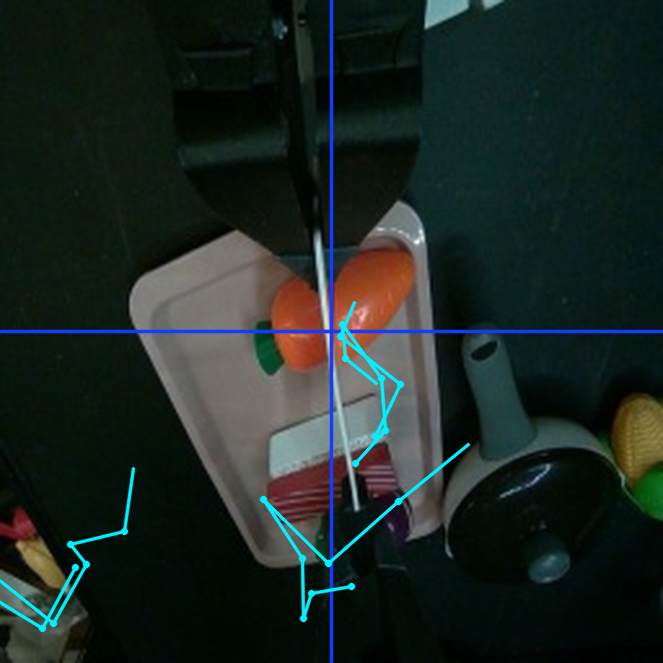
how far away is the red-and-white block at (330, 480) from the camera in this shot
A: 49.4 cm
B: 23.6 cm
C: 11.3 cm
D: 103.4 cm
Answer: B: 23.6 cm
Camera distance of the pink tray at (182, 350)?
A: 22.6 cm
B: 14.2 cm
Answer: A: 22.6 cm
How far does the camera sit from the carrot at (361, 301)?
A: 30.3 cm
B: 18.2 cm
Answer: B: 18.2 cm
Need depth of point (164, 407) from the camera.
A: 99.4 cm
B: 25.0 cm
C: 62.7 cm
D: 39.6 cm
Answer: B: 25.0 cm
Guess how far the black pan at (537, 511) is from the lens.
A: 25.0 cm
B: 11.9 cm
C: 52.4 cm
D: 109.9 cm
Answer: A: 25.0 cm
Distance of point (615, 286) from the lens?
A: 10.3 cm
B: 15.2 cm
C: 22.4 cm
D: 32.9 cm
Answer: C: 22.4 cm
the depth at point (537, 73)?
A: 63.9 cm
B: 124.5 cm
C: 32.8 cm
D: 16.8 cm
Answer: D: 16.8 cm
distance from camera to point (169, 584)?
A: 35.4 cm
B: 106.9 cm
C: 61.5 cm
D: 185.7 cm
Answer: A: 35.4 cm
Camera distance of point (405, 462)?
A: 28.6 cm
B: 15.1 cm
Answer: A: 28.6 cm
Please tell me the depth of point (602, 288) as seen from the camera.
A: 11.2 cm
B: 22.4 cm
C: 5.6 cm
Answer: B: 22.4 cm
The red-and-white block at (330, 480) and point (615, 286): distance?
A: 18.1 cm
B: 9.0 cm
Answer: A: 18.1 cm
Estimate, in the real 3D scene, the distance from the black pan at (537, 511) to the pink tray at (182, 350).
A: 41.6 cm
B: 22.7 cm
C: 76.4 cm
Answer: B: 22.7 cm
